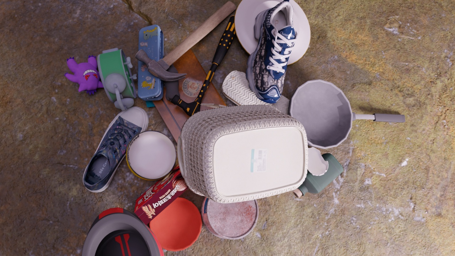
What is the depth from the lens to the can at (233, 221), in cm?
77.5
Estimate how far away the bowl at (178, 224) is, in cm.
77.8
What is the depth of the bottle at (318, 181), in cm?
81.9
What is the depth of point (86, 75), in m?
0.799
